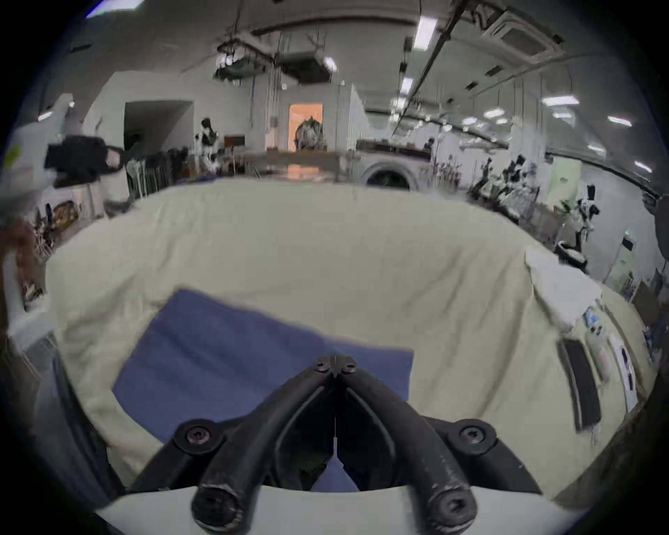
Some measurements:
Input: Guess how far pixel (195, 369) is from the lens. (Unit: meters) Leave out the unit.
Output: 0.154
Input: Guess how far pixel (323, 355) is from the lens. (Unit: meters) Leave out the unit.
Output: 0.180
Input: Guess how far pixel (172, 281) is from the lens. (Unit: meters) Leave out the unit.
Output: 0.247
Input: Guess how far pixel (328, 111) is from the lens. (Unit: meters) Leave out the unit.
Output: 4.912
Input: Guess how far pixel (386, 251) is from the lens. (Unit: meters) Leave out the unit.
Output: 0.354
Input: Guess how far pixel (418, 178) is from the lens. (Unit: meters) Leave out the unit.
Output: 1.320
